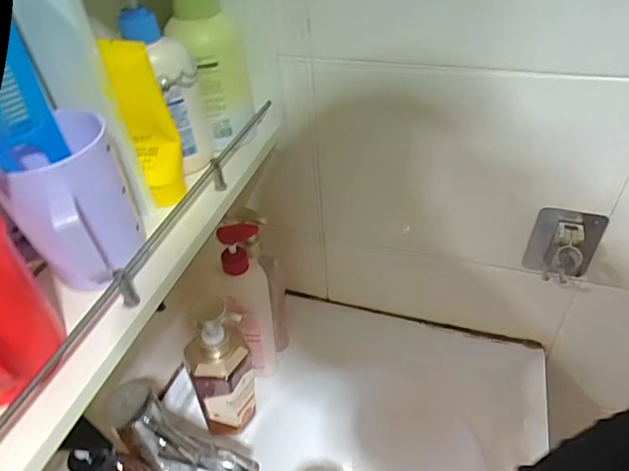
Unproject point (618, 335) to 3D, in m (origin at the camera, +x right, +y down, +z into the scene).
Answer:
(0.395, 0.130, 0.601)

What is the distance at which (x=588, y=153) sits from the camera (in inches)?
17.99

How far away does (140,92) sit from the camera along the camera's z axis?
378mm

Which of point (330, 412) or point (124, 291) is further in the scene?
point (330, 412)

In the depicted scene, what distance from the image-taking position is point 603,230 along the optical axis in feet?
1.665

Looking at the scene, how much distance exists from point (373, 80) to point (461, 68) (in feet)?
0.291

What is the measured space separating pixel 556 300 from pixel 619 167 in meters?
0.206

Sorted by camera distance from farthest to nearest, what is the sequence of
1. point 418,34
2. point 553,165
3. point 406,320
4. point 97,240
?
1. point 406,320
2. point 553,165
3. point 418,34
4. point 97,240

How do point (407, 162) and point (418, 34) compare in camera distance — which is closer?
point (418, 34)

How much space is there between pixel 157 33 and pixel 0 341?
276mm

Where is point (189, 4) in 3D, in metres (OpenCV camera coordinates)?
(-0.124, -0.230, 0.464)

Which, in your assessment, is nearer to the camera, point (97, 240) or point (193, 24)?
point (97, 240)

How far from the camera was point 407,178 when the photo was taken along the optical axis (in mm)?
685

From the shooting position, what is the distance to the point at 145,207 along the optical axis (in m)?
0.427

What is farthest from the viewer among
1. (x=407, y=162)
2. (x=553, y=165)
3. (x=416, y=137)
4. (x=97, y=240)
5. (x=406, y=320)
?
(x=406, y=320)

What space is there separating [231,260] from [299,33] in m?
0.261

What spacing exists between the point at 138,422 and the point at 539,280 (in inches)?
19.38

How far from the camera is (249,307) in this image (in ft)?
1.890

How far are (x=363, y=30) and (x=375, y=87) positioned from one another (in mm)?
61

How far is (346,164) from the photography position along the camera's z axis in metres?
0.690

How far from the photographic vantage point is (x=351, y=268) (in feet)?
2.283

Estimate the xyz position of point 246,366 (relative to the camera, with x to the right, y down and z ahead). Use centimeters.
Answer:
(-7.9, 15.3, 54.5)

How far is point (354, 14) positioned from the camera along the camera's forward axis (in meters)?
0.443
